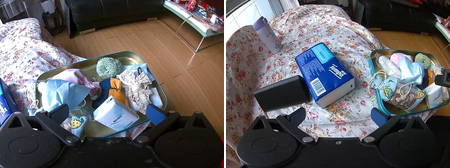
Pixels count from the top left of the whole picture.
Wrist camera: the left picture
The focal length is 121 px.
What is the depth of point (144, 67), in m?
0.28
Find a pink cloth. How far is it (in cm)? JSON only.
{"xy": [76, 76], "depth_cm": 24.8}
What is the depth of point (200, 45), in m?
0.94
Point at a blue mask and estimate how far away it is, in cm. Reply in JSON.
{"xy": [63, 93], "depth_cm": 17.6}
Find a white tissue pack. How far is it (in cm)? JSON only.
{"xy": [117, 117], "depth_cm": 19.7}
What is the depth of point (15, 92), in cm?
26.8
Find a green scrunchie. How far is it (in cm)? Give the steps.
Location: (108, 67)
Opposite edges: (96, 68), (121, 67)
Size in pixels = √((121 - 96)² + (68 - 67)²) = 25 px
Actual size ≈ 6.2 cm
Depth = focal length × actual size / size in pixels = 121 × 6.2 / 25 = 30.0 cm
